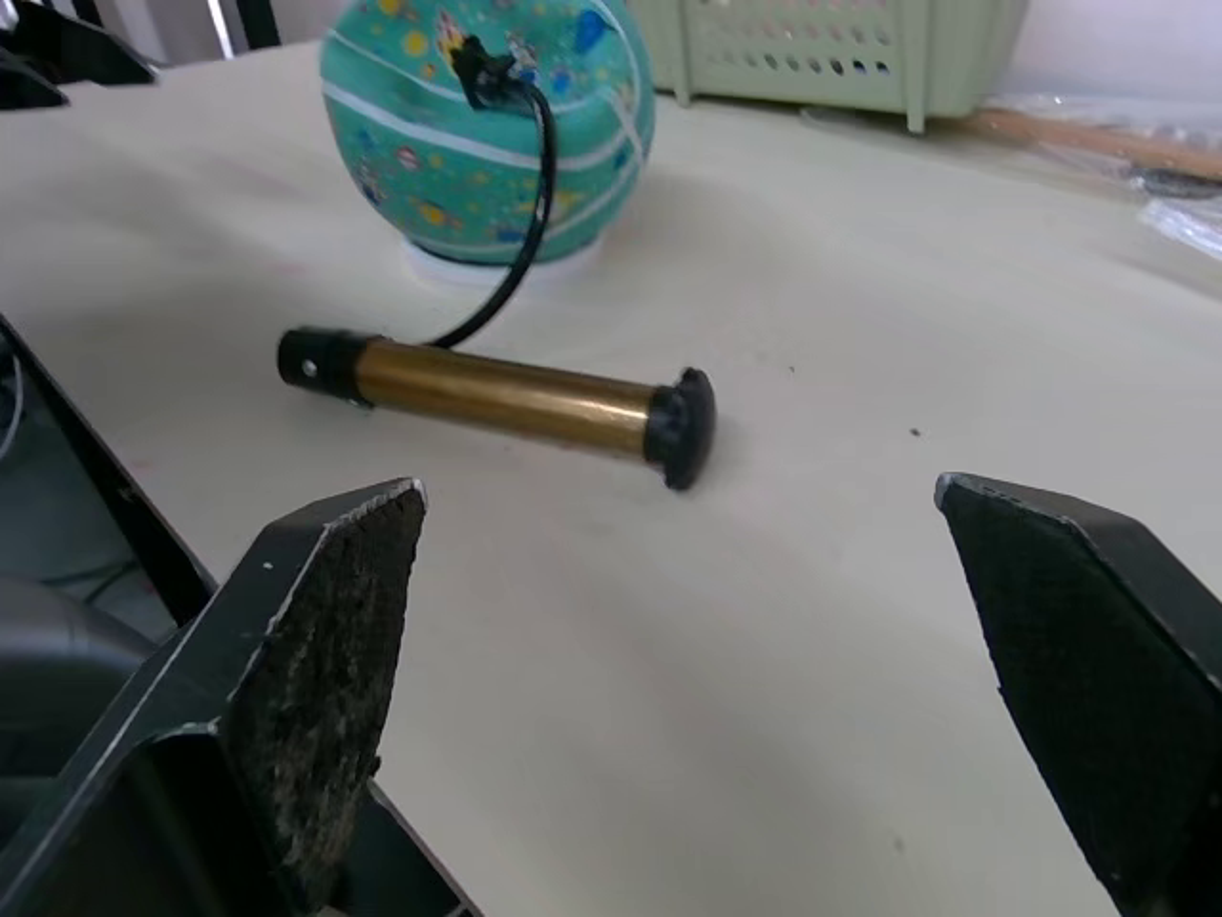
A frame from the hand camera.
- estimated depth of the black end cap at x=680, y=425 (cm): 27.8
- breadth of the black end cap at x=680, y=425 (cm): 2.5
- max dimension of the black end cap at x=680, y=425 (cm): 4.6
